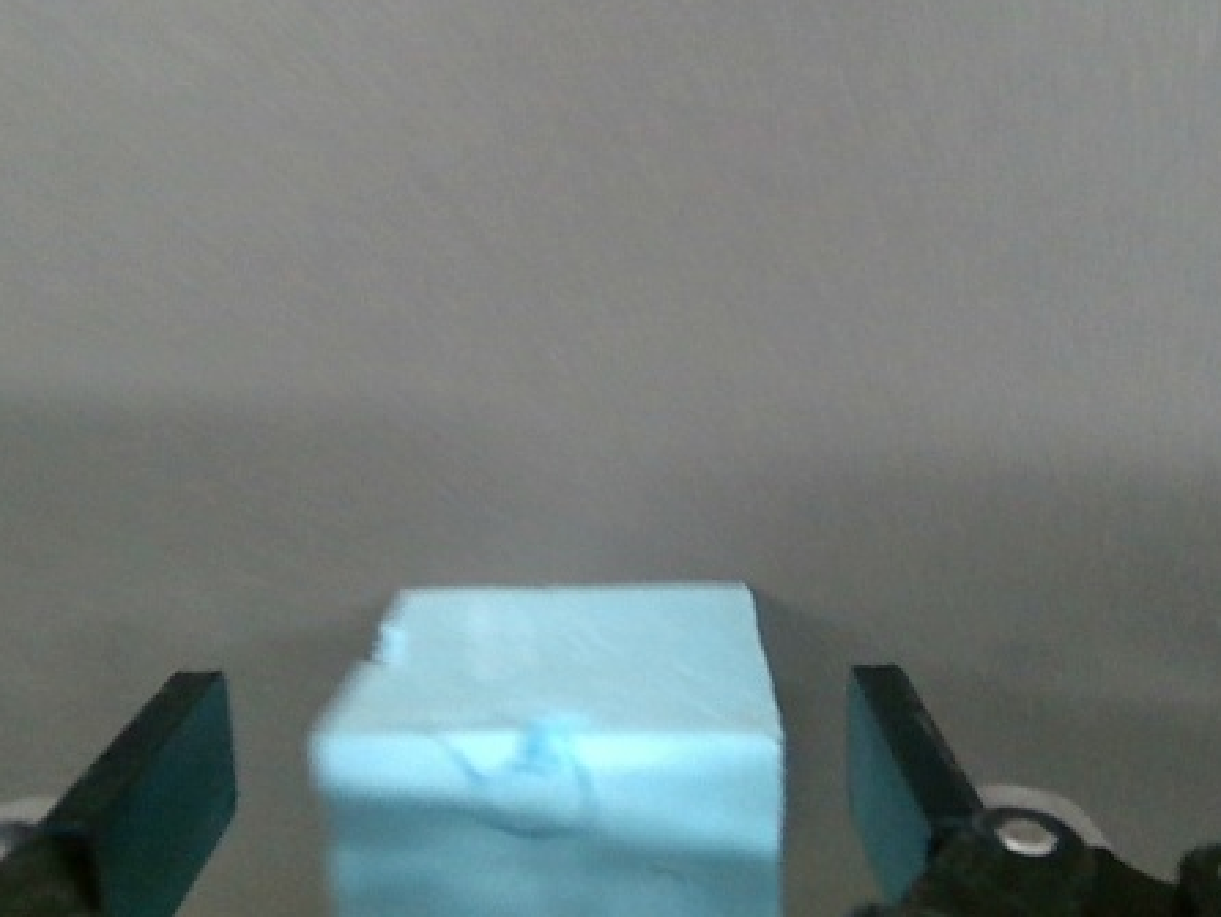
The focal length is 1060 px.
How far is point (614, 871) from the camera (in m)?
0.142
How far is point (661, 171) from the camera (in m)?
0.186
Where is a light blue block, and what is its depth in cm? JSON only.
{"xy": [551, 765], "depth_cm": 14.1}
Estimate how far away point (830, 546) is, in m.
0.190
